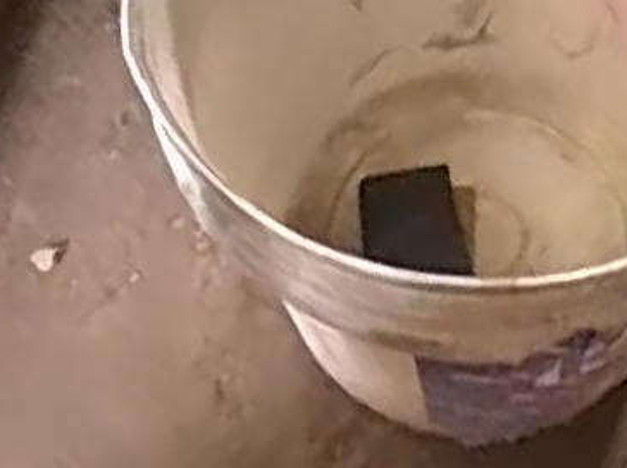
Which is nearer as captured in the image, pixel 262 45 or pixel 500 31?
pixel 262 45

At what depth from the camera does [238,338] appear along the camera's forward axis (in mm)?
779

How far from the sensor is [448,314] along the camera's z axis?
1.517ft

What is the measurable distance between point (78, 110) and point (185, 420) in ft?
0.801

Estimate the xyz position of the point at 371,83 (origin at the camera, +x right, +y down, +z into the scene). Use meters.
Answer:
(0.038, -0.101, 0.807)

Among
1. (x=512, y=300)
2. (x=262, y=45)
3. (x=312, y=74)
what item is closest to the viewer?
(x=512, y=300)

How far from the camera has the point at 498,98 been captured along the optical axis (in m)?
0.811

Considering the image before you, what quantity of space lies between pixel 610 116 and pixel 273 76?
231mm

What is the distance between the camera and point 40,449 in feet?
2.498

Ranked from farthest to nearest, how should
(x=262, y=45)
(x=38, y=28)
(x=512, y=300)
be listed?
(x=38, y=28)
(x=262, y=45)
(x=512, y=300)

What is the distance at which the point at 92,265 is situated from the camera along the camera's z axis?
2.654ft

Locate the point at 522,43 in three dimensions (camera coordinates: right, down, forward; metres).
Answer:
(0.138, -0.125, 0.786)

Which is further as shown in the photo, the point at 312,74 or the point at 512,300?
the point at 312,74

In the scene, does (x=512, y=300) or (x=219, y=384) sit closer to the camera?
(x=512, y=300)

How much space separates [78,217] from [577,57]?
34.3 centimetres

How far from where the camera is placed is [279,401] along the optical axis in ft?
2.488

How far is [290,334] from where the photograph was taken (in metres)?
0.772

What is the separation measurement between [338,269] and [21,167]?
41.2 centimetres

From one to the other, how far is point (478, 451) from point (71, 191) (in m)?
0.319

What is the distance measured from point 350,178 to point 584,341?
283 millimetres

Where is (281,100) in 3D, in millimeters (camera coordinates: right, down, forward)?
(-19, -80, 725)

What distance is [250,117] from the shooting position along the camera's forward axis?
70.4 centimetres

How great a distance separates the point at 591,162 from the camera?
794 millimetres
